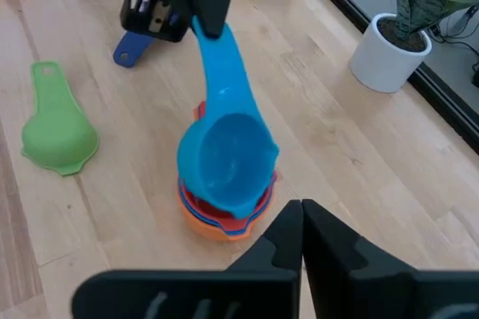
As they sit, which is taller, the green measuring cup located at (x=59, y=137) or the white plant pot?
the white plant pot
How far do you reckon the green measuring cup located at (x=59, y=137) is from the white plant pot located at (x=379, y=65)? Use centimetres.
39.7cm
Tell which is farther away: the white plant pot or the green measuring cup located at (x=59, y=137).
the white plant pot
